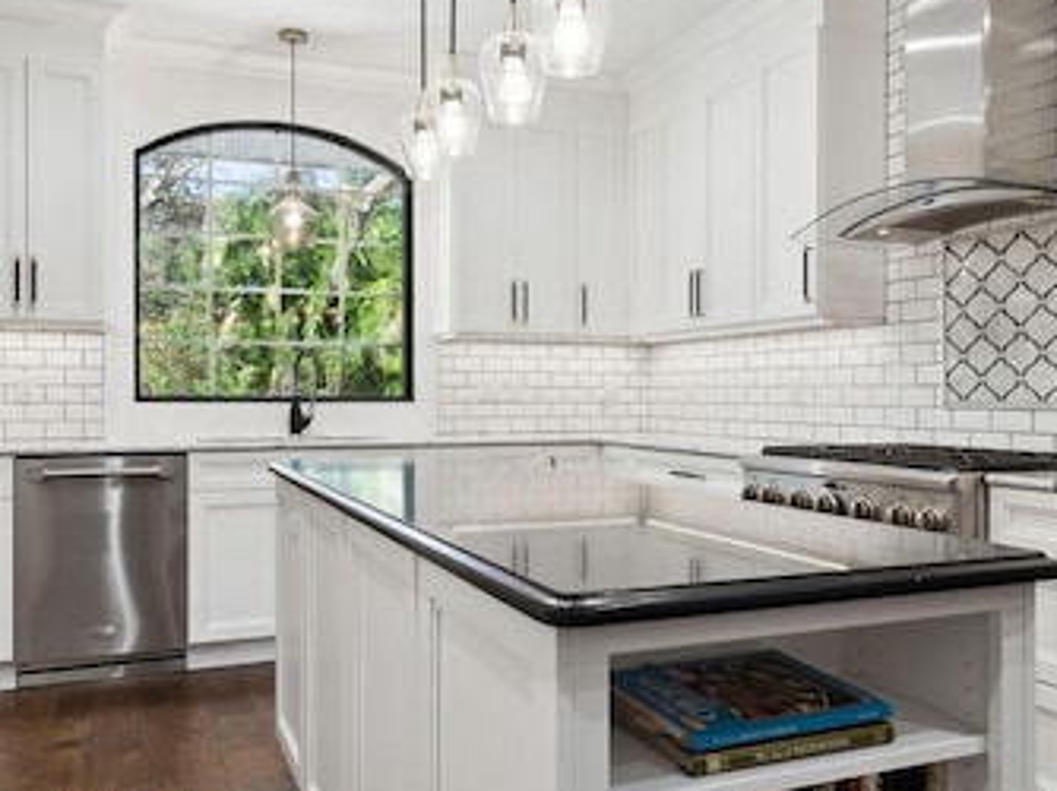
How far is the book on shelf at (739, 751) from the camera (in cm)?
116.5
